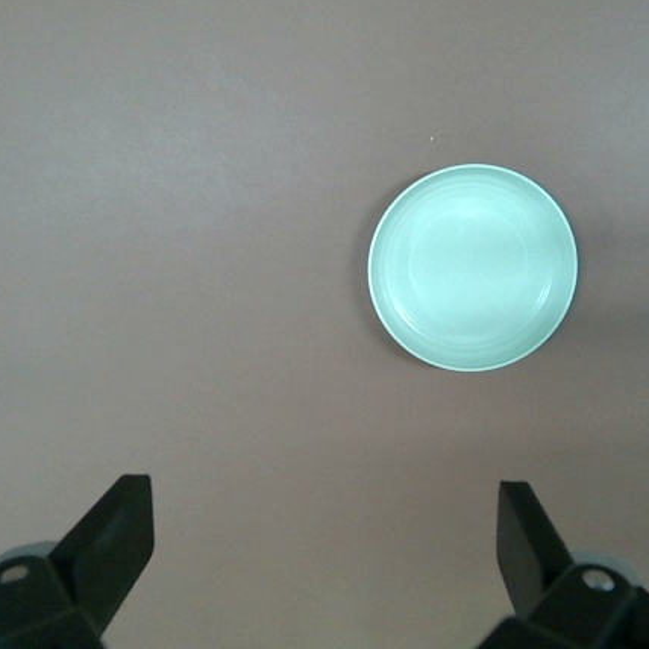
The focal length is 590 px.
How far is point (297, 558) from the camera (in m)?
0.582
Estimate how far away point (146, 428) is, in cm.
57.0
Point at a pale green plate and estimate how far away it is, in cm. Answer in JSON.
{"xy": [473, 250], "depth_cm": 52.9}
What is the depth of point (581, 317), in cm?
53.4
